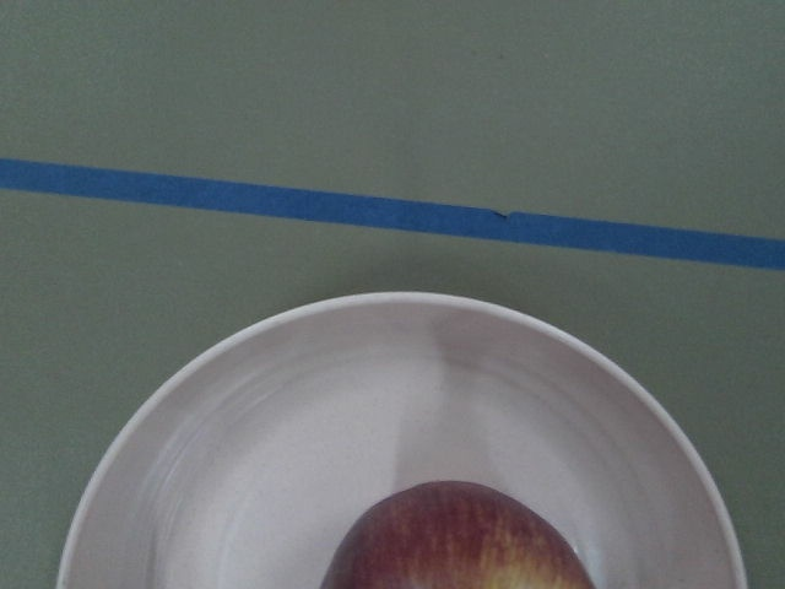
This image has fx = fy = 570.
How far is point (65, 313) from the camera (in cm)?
18.9
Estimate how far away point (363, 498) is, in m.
0.184
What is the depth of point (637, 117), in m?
0.185
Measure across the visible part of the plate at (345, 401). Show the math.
Actual size ≈ 16.2 cm
Opposite edges: (115, 440), (687, 440)
Size in pixels = 687 − 115 = 572 px
